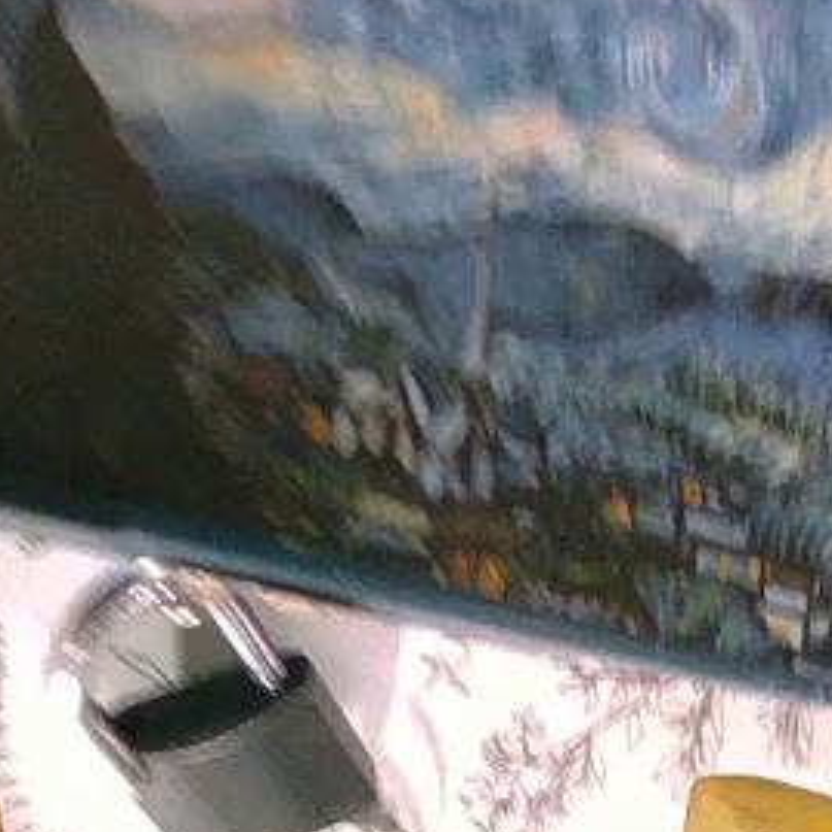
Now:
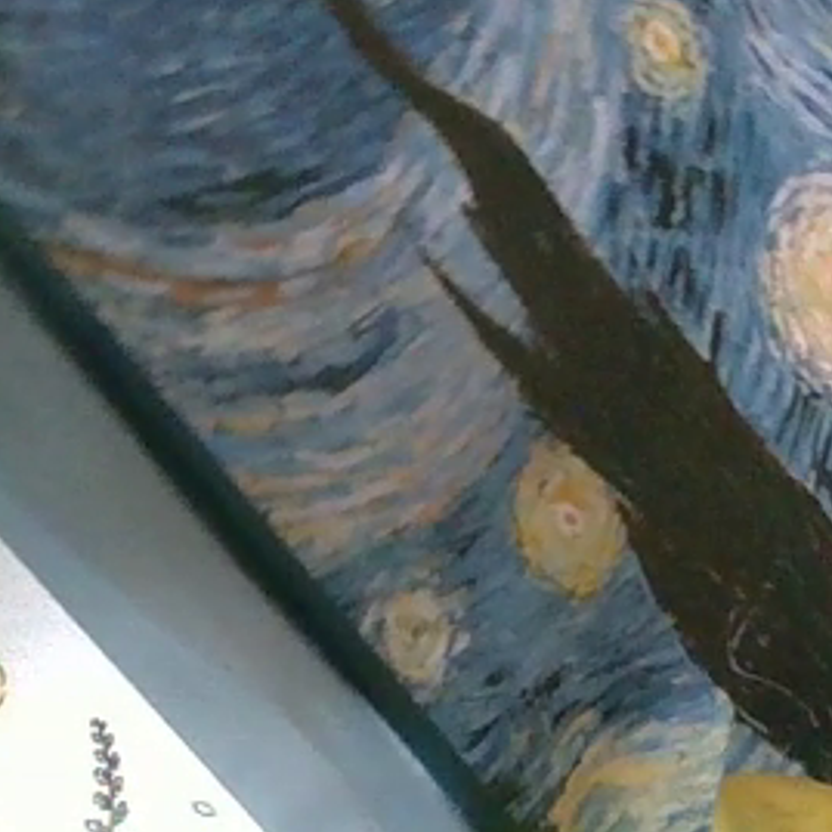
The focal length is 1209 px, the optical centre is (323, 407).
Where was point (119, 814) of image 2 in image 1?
out of view
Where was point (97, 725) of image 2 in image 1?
out of view
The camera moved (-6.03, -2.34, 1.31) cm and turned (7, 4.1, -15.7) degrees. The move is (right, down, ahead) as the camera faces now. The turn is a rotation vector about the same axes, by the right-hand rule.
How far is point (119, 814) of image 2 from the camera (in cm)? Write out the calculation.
In image 1: out of view, so can't triangulate
Estimated depth ~ 14.7 cm
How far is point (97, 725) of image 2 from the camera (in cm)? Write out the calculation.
In image 1: out of view, so can't triangulate
Estimated depth ~ 14.7 cm
